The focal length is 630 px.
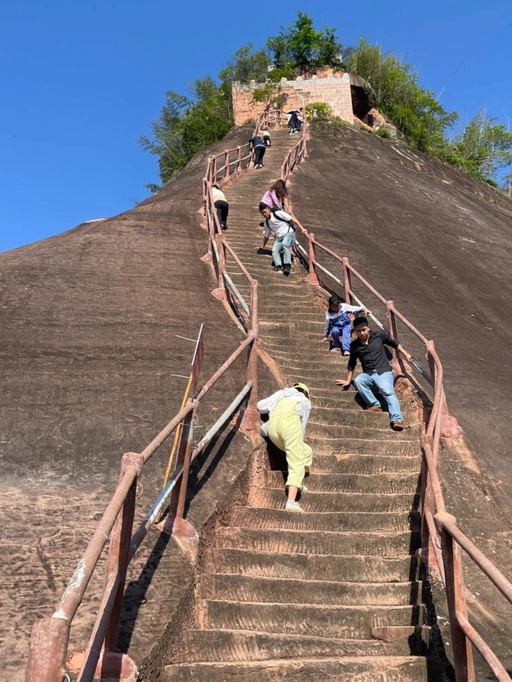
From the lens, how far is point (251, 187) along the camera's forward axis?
694 inches

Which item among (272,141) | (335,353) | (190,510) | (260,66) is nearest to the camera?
(190,510)

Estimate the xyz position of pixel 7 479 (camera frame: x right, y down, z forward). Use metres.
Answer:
(-1.90, 1.06, 4.87)

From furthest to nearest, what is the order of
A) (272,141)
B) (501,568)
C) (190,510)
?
(272,141) → (501,568) → (190,510)

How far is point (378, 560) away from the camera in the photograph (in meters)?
4.38

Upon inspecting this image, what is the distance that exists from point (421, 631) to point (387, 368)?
3556mm

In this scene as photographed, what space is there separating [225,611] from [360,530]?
4.76 ft

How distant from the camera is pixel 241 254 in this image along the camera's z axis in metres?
11.9

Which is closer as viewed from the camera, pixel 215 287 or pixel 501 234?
pixel 215 287

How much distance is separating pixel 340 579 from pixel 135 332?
4268mm

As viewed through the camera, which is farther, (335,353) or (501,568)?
(335,353)

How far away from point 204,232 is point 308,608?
959cm

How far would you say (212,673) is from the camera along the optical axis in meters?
3.20

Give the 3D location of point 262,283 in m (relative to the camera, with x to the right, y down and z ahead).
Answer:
(0.11, -0.96, 10.62)

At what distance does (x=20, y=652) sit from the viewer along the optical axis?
3034mm

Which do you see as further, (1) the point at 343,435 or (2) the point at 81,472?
(1) the point at 343,435

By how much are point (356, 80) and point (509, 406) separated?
28.1 m

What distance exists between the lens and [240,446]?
5.80 metres

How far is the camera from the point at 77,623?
130 inches

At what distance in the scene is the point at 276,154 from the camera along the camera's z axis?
23.0 m

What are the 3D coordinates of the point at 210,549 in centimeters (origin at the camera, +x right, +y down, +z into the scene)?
(-31, 145, 435)

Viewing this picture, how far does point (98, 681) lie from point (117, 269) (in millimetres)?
7430

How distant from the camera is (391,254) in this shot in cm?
1380
